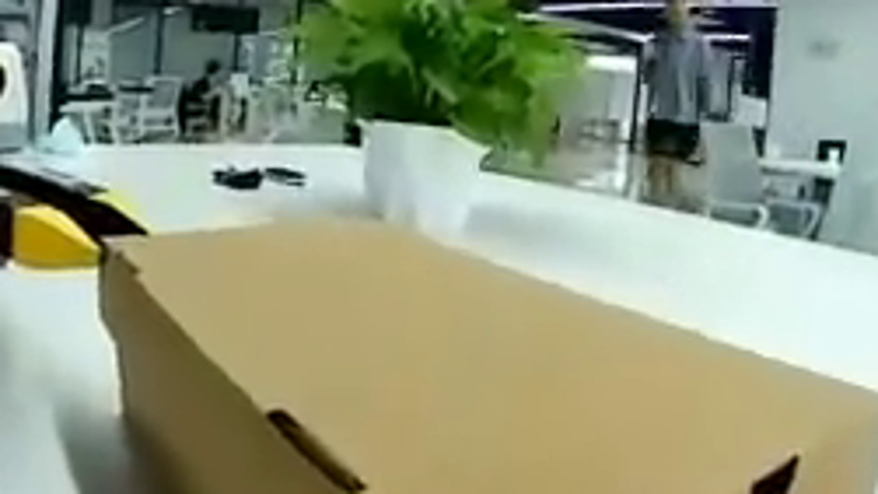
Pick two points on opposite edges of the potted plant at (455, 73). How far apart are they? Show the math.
True span ≈ 26.4 cm
Endpoints: (354, 122), (553, 27)
Span in pixels = √((553 − 354)² + (122 − 27)²) = 221 px
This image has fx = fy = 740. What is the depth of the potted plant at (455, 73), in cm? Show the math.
Distance = focal length × true span / span in pixels = 740 × 26.4 / 221 = 88.4 cm
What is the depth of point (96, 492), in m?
0.265
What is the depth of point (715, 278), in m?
0.764
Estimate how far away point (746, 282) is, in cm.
76.3
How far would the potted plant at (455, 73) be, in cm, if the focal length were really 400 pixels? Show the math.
Distance = focal length × true span / span in pixels = 400 × 26.4 / 221 = 47.8 cm
